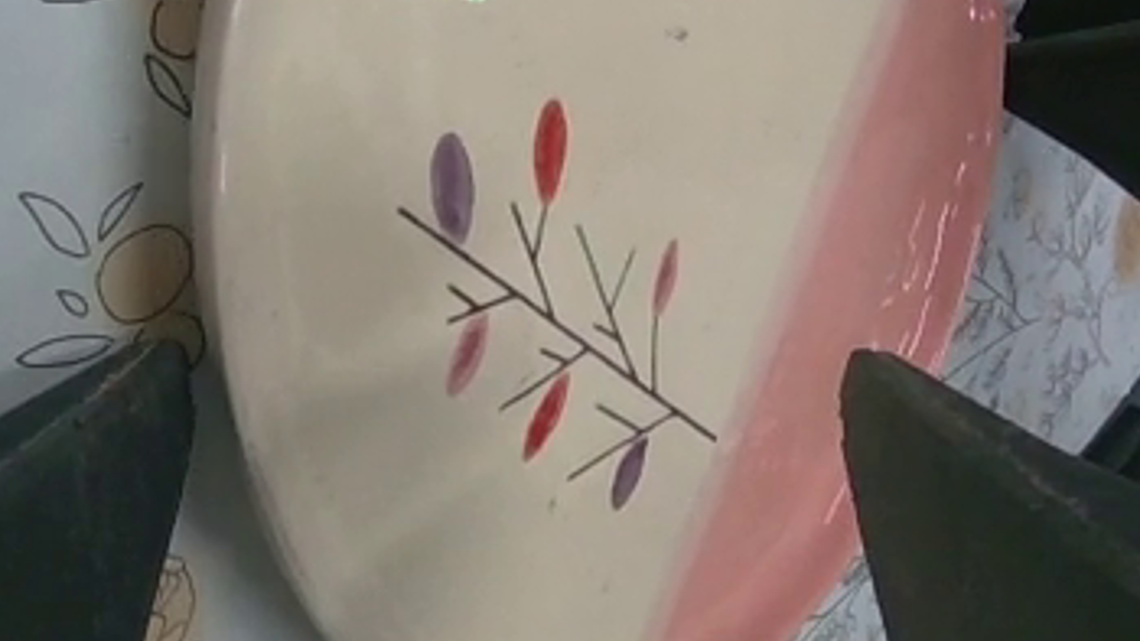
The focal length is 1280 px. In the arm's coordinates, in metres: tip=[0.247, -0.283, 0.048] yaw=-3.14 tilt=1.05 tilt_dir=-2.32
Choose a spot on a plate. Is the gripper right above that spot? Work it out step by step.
Plate: at (581, 82)
Where the gripper would land: (337, 331)
Error right in the picture ~ 0.049 m
Error up in the picture ~ 0.030 m
Picture right, in the arm's axes = (cos(yaw), sin(yaw)) = (cos(-3.14), sin(-3.14)) = (-1.000, -0.002)
Picture up, in the arm's axes = (-sin(yaw), cos(yaw)) = (0.002, -1.000)
Move = error right * picture right + error up * picture up = 0.049 * (-1.000, -0.002) + 0.030 * (0.002, -1.000) = (-0.049, -0.030) m
Target = tip + move = (0.247, -0.283) + (-0.049, -0.030) = (0.198, -0.313) m
Length of the move = sqrt((-0.049)**2 + (-0.030)**2) = 0.057 m
Lined up (within 0.02 m)? 0.057 >= 0.02, so no
